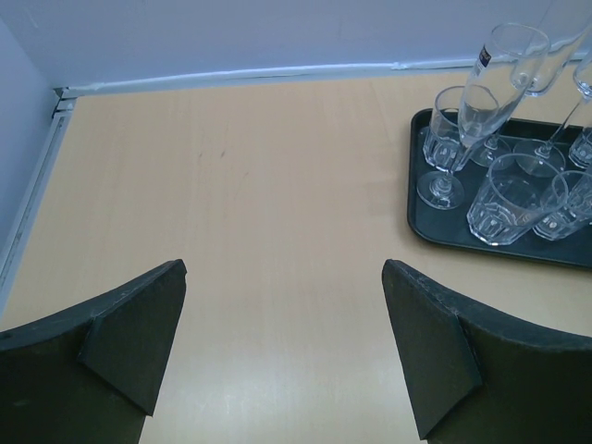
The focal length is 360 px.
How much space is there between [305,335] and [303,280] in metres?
0.065

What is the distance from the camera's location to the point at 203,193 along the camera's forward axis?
1.640 feet

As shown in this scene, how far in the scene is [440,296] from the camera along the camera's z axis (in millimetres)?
100

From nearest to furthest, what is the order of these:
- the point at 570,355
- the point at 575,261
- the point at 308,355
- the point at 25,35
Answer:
the point at 570,355, the point at 308,355, the point at 575,261, the point at 25,35

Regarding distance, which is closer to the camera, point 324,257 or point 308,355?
point 308,355

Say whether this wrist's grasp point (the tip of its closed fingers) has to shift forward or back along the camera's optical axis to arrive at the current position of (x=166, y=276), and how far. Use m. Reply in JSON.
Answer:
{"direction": "back", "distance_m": 0.020}

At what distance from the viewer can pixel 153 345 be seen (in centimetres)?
11.7

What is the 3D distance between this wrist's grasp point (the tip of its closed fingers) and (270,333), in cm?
27.1

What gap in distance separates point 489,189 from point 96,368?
1.390ft

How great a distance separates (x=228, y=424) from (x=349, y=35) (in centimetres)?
59.6

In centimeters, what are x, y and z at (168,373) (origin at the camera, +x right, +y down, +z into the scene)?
(-13.7, 15.4, 37.9)

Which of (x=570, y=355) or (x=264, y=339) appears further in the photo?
(x=264, y=339)

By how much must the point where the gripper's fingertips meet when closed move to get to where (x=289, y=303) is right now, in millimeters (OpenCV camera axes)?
(-4, 72, 267)

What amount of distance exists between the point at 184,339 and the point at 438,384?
0.352 m

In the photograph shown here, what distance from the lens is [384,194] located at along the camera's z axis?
1.626 ft

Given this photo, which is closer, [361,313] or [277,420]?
[277,420]

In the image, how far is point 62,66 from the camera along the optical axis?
61.1cm

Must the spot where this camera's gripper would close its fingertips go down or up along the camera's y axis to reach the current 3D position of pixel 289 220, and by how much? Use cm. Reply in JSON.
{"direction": "up", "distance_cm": 2.5}

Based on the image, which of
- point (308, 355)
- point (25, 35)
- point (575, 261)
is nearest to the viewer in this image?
point (308, 355)

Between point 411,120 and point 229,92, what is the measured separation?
0.302m

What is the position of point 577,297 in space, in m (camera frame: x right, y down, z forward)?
(0.325, 0.082, 0.417)

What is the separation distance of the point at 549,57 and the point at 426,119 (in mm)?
176

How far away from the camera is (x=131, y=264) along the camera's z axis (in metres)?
0.445

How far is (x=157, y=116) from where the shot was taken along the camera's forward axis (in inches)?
22.92

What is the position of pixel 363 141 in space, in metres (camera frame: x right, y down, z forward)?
(0.098, -0.131, 0.548)

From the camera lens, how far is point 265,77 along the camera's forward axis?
0.639m

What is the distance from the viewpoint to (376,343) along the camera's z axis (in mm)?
392
